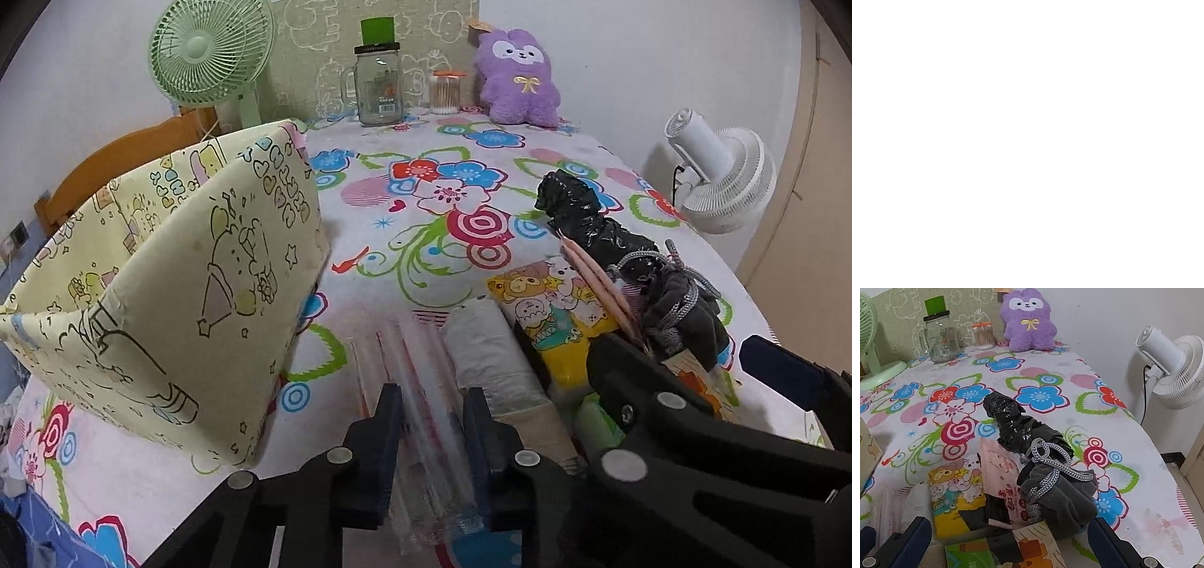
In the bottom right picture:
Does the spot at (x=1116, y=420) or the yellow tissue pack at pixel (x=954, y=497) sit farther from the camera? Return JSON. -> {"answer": "spot at (x=1116, y=420)"}
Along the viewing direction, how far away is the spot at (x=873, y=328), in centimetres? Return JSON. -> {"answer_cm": 35.1}
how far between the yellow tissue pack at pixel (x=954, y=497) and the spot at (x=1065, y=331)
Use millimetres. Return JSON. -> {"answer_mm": 636}
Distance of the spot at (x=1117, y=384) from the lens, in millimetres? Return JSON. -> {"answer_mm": 756}
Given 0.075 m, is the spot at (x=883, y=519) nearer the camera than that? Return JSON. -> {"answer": false}
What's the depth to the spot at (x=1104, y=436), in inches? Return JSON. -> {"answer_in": 8.9}
